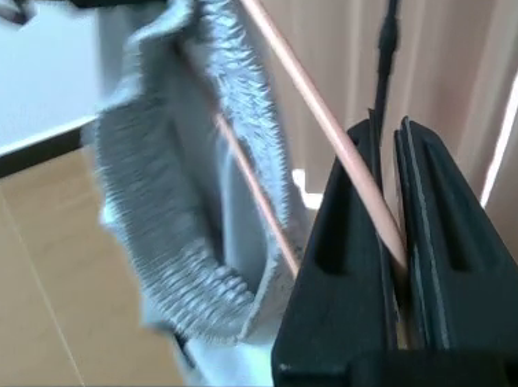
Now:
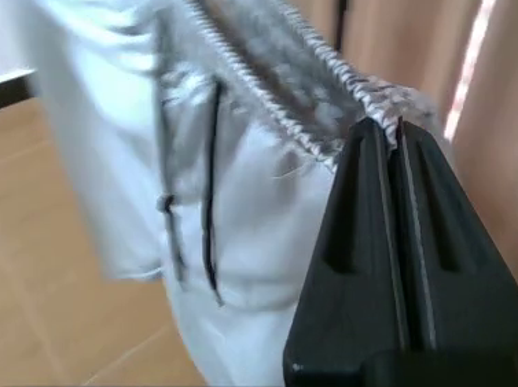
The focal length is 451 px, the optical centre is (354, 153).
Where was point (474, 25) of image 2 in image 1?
[513, 85]
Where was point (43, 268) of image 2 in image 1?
[86, 319]
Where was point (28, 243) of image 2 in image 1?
[72, 293]
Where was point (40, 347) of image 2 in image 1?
out of view
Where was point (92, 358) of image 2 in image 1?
out of view
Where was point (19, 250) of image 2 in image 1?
[64, 300]
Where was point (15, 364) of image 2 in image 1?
out of view
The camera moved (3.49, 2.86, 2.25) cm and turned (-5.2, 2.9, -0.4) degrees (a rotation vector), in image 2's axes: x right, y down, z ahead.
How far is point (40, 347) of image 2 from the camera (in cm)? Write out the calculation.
Same point in image 1: out of view, so can't triangulate
Depth by eye: about 103.3 cm
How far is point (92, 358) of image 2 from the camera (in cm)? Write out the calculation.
Same point in image 1: out of view, so can't triangulate
Depth by eye: about 102.4 cm
